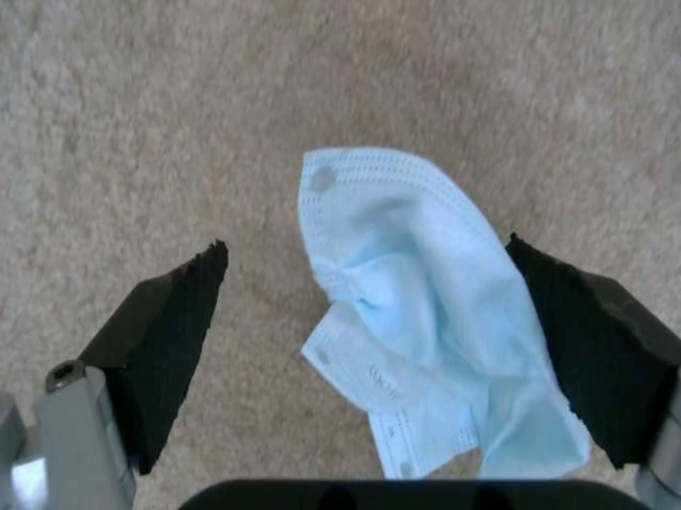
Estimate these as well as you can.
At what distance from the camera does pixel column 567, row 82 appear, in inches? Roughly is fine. 6
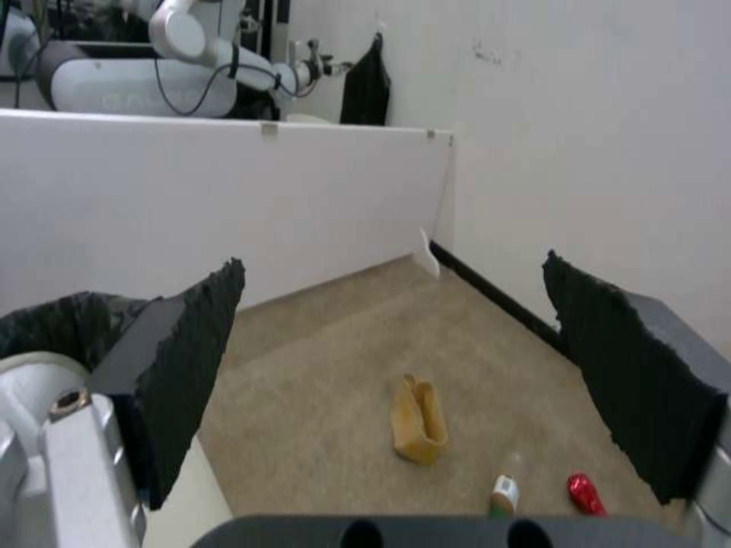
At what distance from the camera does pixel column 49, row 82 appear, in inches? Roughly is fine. 38
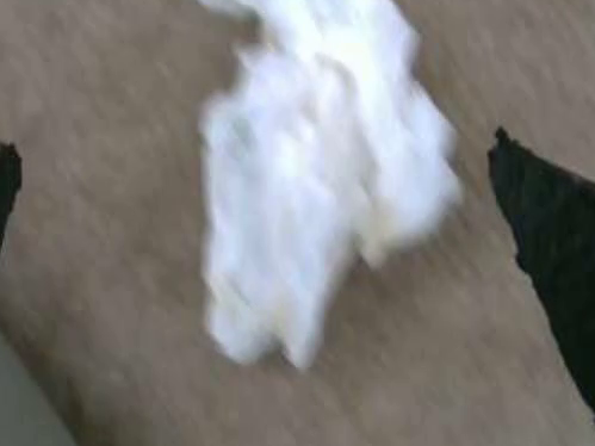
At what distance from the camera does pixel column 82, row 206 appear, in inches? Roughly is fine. 8
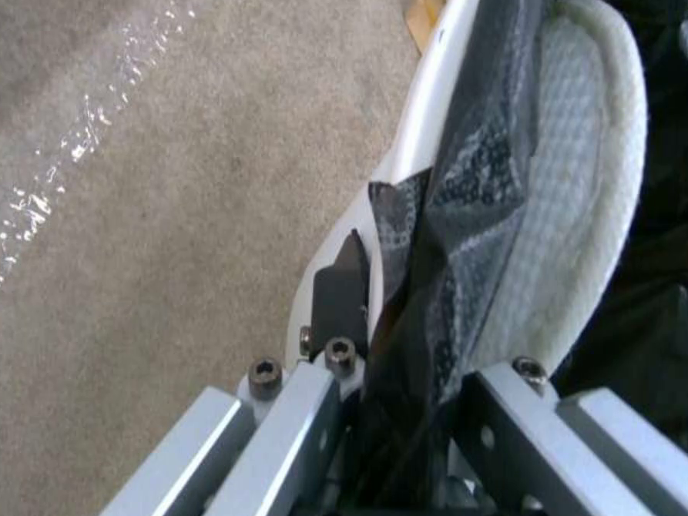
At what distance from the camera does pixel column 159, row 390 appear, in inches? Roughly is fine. 13
